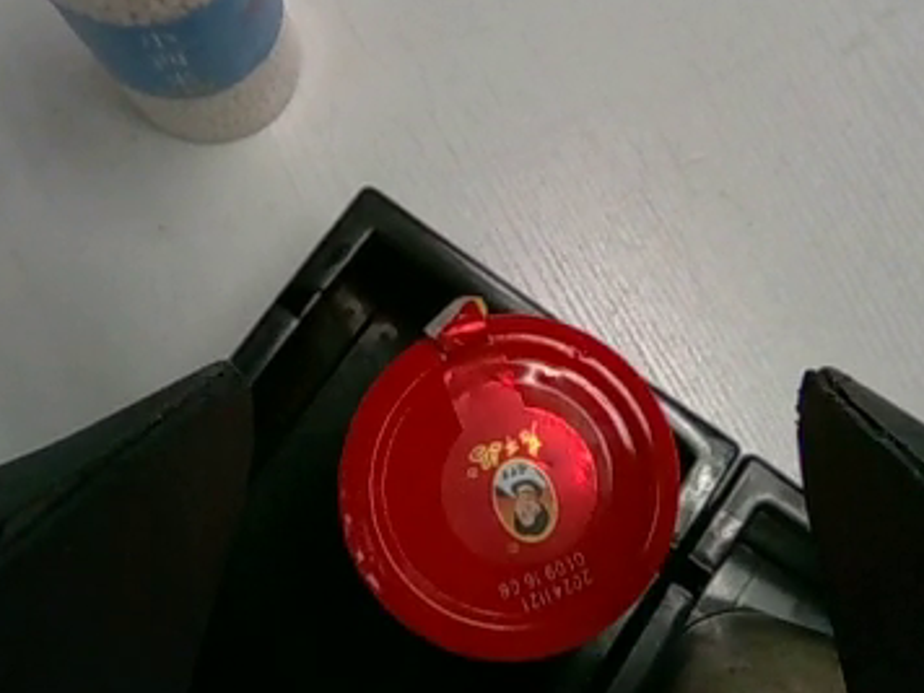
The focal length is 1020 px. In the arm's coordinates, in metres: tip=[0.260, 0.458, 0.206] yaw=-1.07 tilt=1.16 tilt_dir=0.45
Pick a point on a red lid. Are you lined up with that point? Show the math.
Red lid: pixel (510, 468)
Spot straight below the gripper: (507, 429)
Gap right in the picture ≈ 0.001 m
Gap up in the picture ≈ -0.007 m
Picture right, in the arm's axes = (cos(yaw), sin(yaw)) = (cos(-1.07), sin(-1.07)) = (0.480, -0.877)
Picture up, in the arm's axes = (-sin(yaw), cos(yaw)) = (0.877, 0.480)
Move = gap right · picture right + gap up · picture up = 0.001 · (0.480, -0.877) + (-0.007) · (0.877, 0.480) = (-0.006, -0.004) m
New position = tip + move = (0.260, 0.458) + (-0.006, -0.004) = (0.254, 0.454) m
Length of the move = √((-0.006)² + (-0.004)²) = 0.007 m
Lined up (within 0.02 m)? 0.007 < 0.02, so yes
